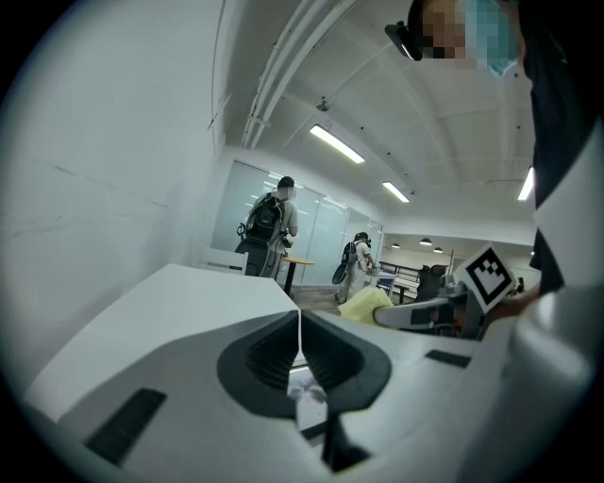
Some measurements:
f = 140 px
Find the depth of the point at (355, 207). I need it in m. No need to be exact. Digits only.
3.93
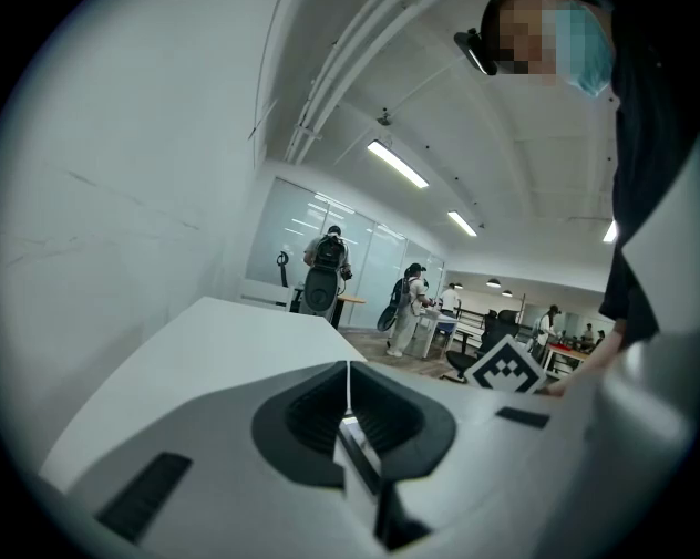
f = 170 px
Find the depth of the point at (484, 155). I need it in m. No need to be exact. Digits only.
1.99
